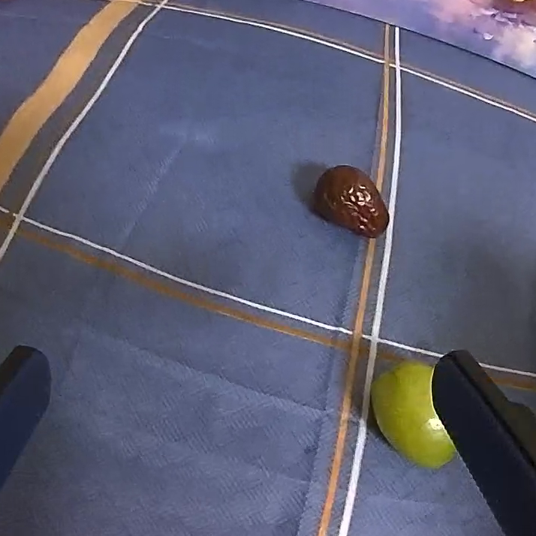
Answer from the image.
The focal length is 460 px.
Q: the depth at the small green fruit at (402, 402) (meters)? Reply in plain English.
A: The small green fruit at (402, 402) is at a depth of 0.17 meters.
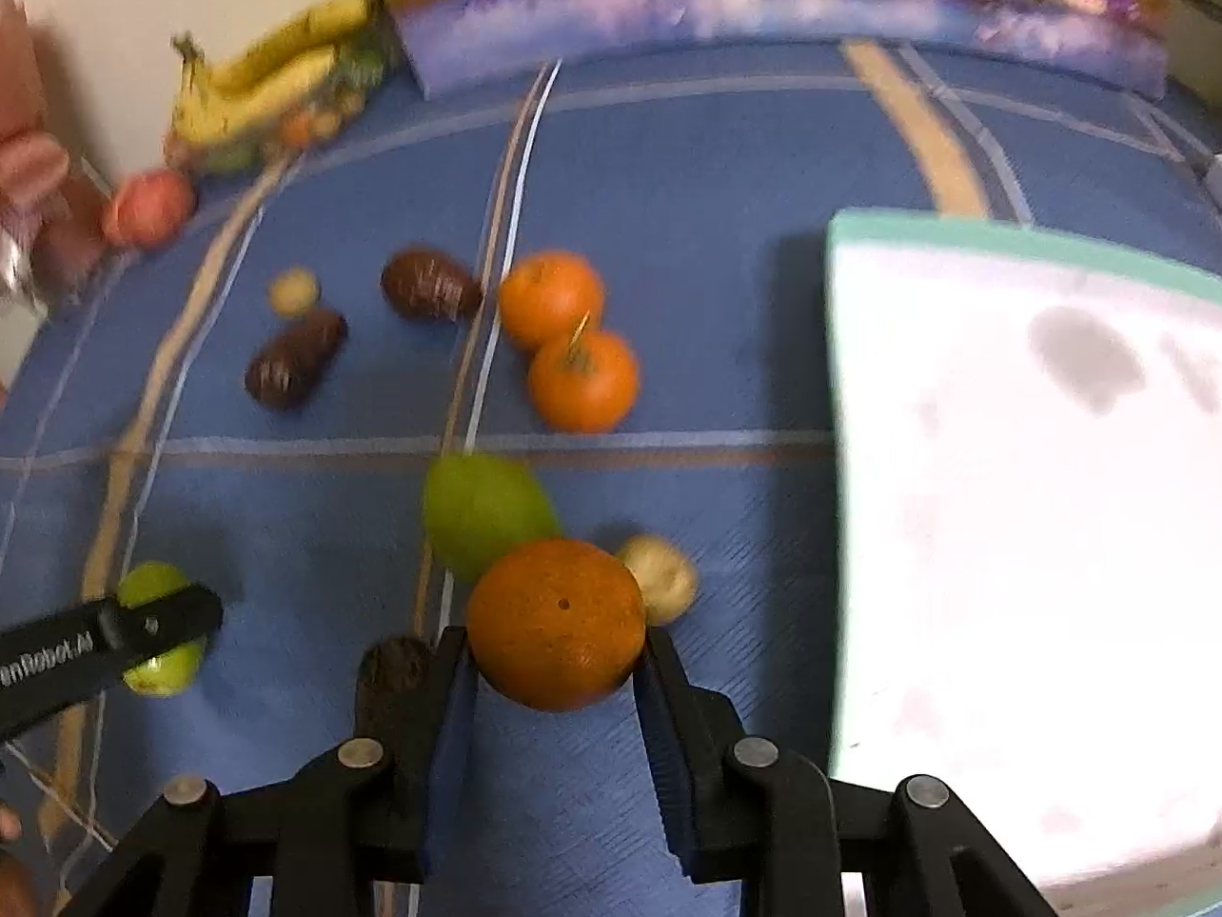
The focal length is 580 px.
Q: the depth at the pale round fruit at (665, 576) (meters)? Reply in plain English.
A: The pale round fruit at (665, 576) is at a depth of 0.15 meters.
